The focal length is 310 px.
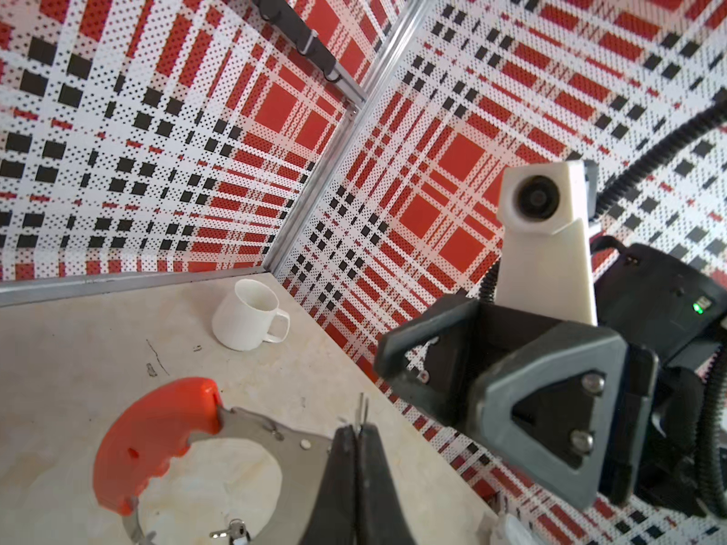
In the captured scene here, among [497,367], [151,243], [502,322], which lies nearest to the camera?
[497,367]

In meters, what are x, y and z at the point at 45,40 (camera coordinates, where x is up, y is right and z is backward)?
(0.217, -0.318, -0.296)

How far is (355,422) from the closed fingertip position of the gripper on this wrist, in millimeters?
511

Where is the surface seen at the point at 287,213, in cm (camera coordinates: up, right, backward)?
(14.2, -19.5, -77.7)

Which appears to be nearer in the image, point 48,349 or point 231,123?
point 48,349

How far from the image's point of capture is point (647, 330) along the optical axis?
0.605 feet

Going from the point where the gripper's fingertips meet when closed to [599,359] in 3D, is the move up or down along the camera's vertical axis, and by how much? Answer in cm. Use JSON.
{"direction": "up", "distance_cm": 1.9}

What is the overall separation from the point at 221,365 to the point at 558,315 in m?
0.470

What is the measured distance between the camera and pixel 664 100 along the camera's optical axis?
51.4 cm

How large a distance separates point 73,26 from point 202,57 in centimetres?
13.5

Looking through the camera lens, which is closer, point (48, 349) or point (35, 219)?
point (48, 349)

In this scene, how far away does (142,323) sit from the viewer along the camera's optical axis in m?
0.451

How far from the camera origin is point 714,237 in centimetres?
50.6

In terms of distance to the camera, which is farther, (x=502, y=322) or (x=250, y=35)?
(x=250, y=35)

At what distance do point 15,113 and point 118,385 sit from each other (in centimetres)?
30.0

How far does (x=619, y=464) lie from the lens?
13.1cm

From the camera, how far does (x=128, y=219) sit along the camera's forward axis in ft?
1.603

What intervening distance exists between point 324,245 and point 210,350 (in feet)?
1.247

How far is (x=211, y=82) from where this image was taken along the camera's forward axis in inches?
17.30

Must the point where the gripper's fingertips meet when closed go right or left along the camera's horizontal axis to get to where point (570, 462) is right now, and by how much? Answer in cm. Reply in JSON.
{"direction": "right", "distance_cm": 8.3}

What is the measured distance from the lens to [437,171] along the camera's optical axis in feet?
2.180

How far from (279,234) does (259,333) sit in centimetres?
33.8

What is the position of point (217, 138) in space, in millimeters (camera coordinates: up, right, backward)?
(211, -246, -507)

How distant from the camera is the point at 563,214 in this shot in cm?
14.6

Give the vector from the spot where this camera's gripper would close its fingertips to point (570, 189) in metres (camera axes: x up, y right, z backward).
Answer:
(0.086, 0.098, -0.048)

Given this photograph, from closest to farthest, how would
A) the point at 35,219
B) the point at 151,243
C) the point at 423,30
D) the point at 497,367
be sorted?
the point at 497,367 < the point at 35,219 < the point at 151,243 < the point at 423,30

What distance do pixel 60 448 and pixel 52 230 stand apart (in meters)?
0.287
